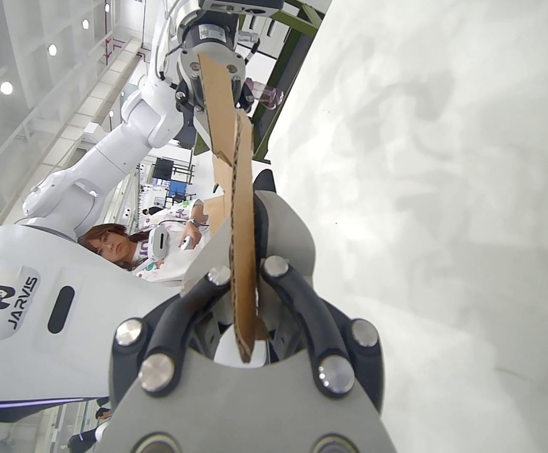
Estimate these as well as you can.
Please determine how far apart the cardboard seen at <241, 205> and pixel <470, 43> are.
Answer: 30.1 cm
Please report the distance between the lens and the cardboard seen at <241, 205>.
Answer: 9.1 cm
For this image, determine the depth of pixel <471, 88>.
Answer: 21.5 cm
Which of pixel <350, 87> and pixel <43, 42> is the camera farther from?
Answer: pixel <43, 42>
Depth difference? pixel <395, 10> vs. pixel <466, 314>.
Answer: 7.5 cm
Estimate depth: pixel <470, 43>.
Answer: 21.3 cm
Need depth of pixel <38, 239> from the camera.
Answer: 36.4 cm
